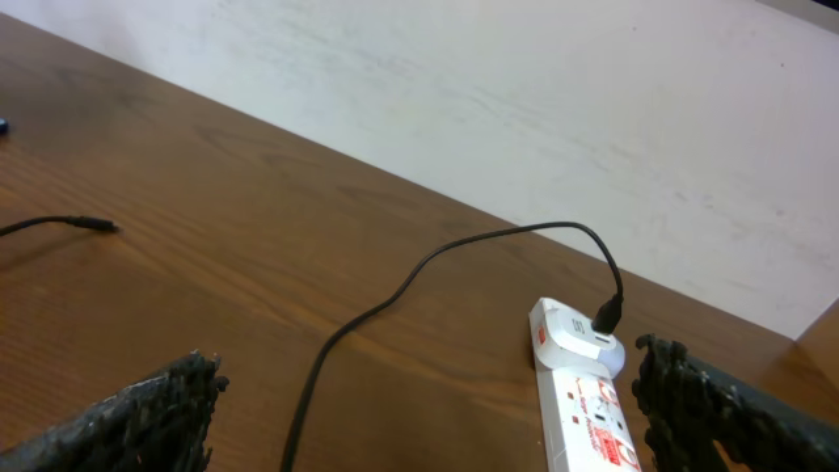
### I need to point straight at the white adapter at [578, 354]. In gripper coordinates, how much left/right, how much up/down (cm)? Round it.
In the end effector's frame, pointing the fingers straight at the white adapter at [578, 354] calls for a shift of 13 centimeters to the right and 16 centimeters down.

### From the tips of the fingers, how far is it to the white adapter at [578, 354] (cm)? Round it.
Straight-line range from the fingertips to the white adapter at [578, 354]: 28 centimeters.

